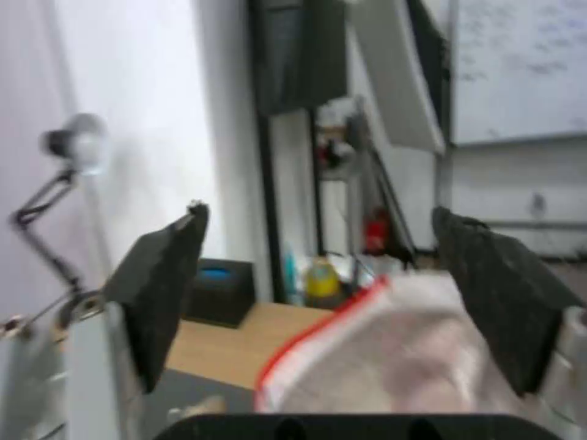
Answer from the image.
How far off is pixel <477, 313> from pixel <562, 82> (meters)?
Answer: 2.88 meters
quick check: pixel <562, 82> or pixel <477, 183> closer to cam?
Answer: Pixel <562, 82>
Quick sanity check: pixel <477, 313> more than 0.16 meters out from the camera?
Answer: No
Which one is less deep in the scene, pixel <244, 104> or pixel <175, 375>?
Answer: Pixel <175, 375>
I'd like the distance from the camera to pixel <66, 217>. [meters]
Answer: 1.05 meters
